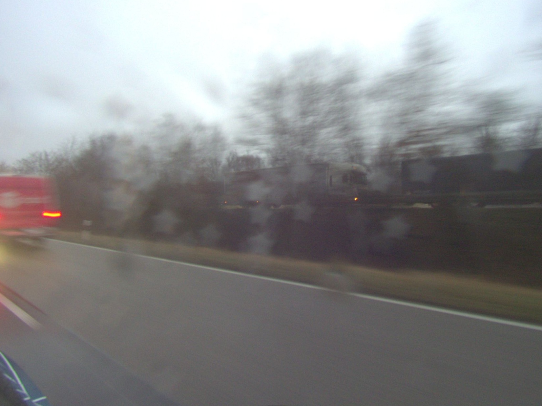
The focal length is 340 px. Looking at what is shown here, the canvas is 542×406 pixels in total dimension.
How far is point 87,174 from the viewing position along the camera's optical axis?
98.4 ft

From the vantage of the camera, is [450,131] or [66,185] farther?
[66,185]

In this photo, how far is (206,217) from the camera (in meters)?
16.2

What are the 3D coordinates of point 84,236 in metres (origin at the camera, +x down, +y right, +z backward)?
(1.48, -8.43, -15.52)

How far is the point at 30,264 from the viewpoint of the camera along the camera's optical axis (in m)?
9.40

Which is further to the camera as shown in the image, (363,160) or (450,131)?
(363,160)

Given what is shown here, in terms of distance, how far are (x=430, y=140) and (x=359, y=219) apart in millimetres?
3306

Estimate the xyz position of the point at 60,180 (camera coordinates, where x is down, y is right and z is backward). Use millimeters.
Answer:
(-742, -7018, -11493)

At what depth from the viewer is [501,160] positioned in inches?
354

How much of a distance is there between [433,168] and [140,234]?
1572 cm

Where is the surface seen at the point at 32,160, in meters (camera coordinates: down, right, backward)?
(-6.19, -35.53, -51.41)

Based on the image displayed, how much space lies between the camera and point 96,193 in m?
26.5

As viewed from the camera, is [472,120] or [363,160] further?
[363,160]

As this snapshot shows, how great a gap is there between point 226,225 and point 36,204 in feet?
23.7

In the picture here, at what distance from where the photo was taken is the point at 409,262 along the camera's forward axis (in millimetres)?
11515

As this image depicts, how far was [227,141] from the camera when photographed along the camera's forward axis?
21.1 m

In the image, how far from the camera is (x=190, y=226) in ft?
56.3

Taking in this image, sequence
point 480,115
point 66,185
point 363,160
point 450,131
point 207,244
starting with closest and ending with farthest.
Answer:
point 480,115 < point 450,131 < point 66,185 < point 363,160 < point 207,244

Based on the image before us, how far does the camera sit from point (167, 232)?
725 inches

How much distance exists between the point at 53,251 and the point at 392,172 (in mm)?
12651

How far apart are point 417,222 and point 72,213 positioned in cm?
1190

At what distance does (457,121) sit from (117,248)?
39.2 feet

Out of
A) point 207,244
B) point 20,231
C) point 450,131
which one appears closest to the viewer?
point 450,131
